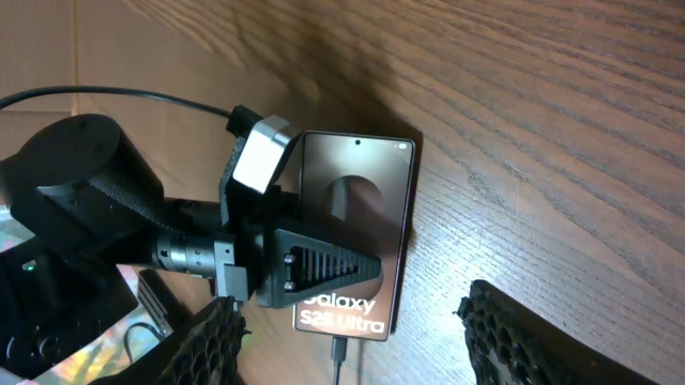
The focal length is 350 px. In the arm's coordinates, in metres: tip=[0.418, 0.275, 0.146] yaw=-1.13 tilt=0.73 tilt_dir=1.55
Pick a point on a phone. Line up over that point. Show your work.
Phone: at (358, 166)
Spot straight below the gripper: (495, 223)
Offset right in the image ≈ -0.086 m
Offset up in the image ≈ 0.033 m
Image right, in the arm's axes = (cos(yaw), sin(yaw)) = (cos(-1.13), sin(-1.13)) = (0.427, -0.904)
Image up, in the arm's axes = (-sin(yaw), cos(yaw)) = (0.904, 0.427)
Move = offset right × image right + offset up × image up = -0.086 × (0.427, -0.904) + 0.033 × (0.904, 0.427) = (-0.007, 0.092) m
Target = tip + move = (0.418, 0.275) + (-0.007, 0.092) = (0.411, 0.367) m
Distance to move = √((-0.007)² + 0.092²) = 0.092 m
Lined up already (within 0.02 m)? 0.092 ≥ 0.02, so no
